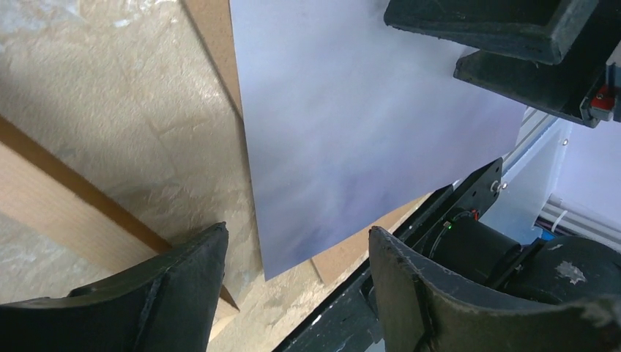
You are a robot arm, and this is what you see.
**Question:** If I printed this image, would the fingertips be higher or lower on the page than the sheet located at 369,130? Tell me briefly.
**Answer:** The fingertips are lower in the image.

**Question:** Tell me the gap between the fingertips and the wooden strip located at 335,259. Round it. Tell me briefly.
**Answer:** Estimated at 0.08 m.

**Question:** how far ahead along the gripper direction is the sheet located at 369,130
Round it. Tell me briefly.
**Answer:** Something like 0.07 m.

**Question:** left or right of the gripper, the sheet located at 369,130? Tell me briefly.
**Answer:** right

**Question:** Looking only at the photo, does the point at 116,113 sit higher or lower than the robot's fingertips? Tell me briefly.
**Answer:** In the photo, the point at 116,113 appears higher than the robot's fingertips.

